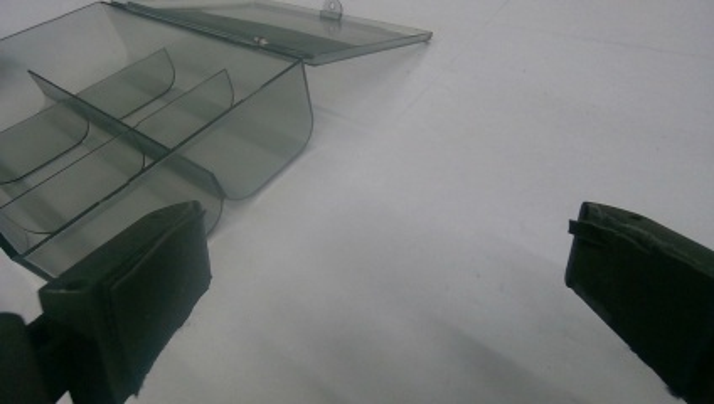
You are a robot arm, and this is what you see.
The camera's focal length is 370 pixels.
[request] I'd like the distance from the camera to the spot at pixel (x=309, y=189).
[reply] From the viewpoint of this photo, the spot at pixel (x=309, y=189) is 168 mm away.
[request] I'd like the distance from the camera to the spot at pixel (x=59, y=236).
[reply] From the viewpoint of this photo, the spot at pixel (x=59, y=236) is 105 mm away.
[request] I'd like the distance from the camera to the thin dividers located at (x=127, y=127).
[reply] From the viewpoint of this photo, the thin dividers located at (x=127, y=127) is 175 mm away.
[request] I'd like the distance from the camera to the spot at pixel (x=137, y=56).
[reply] From the viewpoint of this photo, the spot at pixel (x=137, y=56) is 265 mm away.
